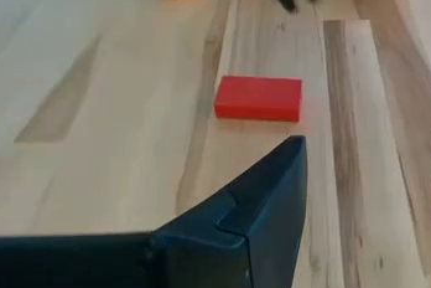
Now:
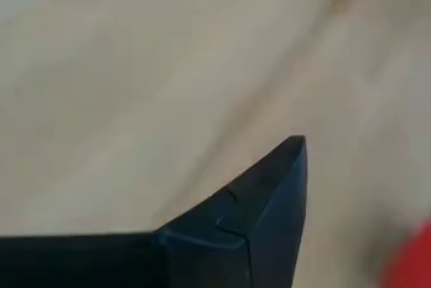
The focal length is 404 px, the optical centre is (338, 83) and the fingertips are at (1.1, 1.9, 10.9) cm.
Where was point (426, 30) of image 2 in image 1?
[280, 56]
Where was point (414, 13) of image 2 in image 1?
[266, 48]
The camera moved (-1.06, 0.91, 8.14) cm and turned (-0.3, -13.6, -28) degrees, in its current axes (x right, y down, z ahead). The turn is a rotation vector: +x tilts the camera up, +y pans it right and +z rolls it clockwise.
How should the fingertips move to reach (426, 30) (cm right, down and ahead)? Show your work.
Same point in image 1: (280, 56)
Lens distortion: small
With the camera's turn undone = (280, 56) rotated by (0.3, 13.6, 28) degrees = (393, 53)
Parallax in x = 393 - 426 = -33 px
Pixels from centre = 393 - 338 = 55 px
Depth = (focal length · move right - pixels from centre · move ahead) / parallax = (404 · (-1.06) - 55 · 8.14) / (-33) = (-428.24 - 447.7) / (-33) = -875.94 / (-33) = 26.5 cm
Right of the camera = (x - centre x) · depth / focal length = (426 - 338) · 26.5 / 404 = 5.8 cm
Down from the camera = (y - centre y) · depth / focal length = (30 - 83) · 26.5 / 404 = -3.5 cm
Offset = (right, down, depth) - fingertips = (5.8, -3.5, 26.5) - (1.1, 1.9, 10.9) = (4.7, -5.4, 15.6) cm
Between the fingers? no
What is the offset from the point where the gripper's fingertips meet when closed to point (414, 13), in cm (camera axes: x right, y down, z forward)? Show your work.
Same point in image 1: (266, 48)
Lens distortion: small
With the camera's turn undone = (266, 48) rotated by (0.3, 13.6, 28) degrees = (384, 40)
Parallax in x = 384 - 414 = -30 px
Pixels from centre = 384 - 338 = 46 px
Depth = (focal length · move right - pixels from centre · move ahead) / parallax = (404 · (-1.06) - 46 · 8.14) / (-30) = (-428.24 - 374.44) / (-30) = -802.68 / (-30) = 26.8 cm
Right of the camera = (x - centre x) · depth / focal length = (414 - 338) · 26.8 / 404 = 5.0 cm
Down from the camera = (y - centre y) · depth / focal length = (13 - 83) · 26.8 / 404 = -4.6 cm
Offset = (right, down, depth) - fingertips = (5.0, -4.6, 26.8) - (1.1, 1.9, 10.9) = (3.9, -6.5, 15.9) cm
Between the fingers? no
